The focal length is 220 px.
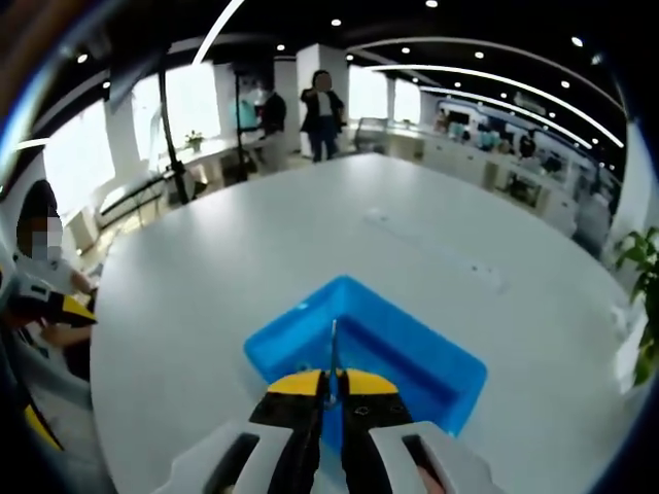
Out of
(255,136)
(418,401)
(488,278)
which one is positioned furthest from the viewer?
(255,136)

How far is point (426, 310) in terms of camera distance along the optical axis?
10.03 inches

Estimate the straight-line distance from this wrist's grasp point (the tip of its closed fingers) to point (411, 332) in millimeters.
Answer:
90

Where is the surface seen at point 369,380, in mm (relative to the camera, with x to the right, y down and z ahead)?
(16, 52, 86)

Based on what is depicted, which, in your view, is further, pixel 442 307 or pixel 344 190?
pixel 344 190

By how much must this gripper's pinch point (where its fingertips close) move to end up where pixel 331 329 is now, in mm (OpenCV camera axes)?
(-5, 11, 107)

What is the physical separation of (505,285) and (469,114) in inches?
182.38

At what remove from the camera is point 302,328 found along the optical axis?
205mm

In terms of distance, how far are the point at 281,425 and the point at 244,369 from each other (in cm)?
16.8

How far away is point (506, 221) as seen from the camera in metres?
0.462

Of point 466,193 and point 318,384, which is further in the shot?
point 466,193

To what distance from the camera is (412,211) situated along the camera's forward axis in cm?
46.5

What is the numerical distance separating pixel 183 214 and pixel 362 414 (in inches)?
24.98

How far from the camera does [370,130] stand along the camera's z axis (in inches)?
84.20

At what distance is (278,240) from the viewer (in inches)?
14.77

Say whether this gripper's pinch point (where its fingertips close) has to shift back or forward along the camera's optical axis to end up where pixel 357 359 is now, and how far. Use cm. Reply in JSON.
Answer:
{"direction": "forward", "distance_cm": 7.9}

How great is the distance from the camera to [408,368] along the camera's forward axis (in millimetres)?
191

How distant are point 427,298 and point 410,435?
0.799 ft

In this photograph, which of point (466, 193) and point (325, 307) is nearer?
point (325, 307)

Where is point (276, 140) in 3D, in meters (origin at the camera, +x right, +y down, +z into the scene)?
(-0.583, -1.288, 1.987)

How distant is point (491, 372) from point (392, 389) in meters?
0.200

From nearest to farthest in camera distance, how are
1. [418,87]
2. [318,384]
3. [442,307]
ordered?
[318,384]
[442,307]
[418,87]

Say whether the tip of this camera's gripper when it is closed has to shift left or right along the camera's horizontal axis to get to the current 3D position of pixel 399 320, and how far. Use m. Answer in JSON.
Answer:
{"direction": "right", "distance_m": 0.057}

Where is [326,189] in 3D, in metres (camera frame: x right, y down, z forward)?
(-0.014, -0.195, 0.558)

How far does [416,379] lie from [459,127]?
451.7 centimetres

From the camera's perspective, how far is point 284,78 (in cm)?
266.2

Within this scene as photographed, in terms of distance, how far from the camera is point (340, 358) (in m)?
0.206
